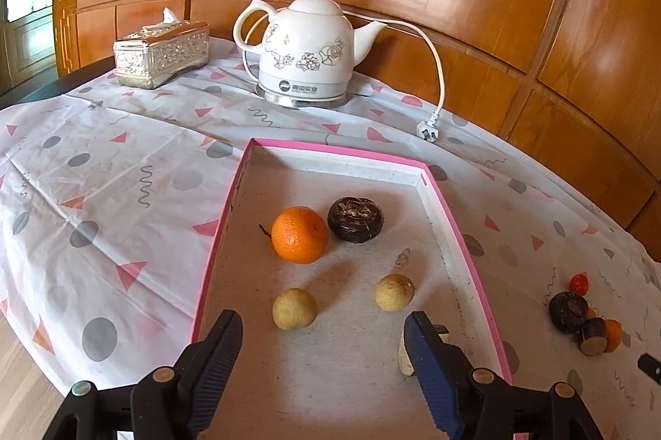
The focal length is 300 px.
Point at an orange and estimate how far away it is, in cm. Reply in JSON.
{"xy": [298, 233], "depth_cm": 19.5}
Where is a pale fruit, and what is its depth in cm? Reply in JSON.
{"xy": [296, 308], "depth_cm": 16.9}
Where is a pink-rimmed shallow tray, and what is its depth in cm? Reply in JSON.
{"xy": [320, 433], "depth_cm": 14.0}
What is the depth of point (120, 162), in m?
0.271
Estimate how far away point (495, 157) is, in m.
0.428
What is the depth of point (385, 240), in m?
0.252
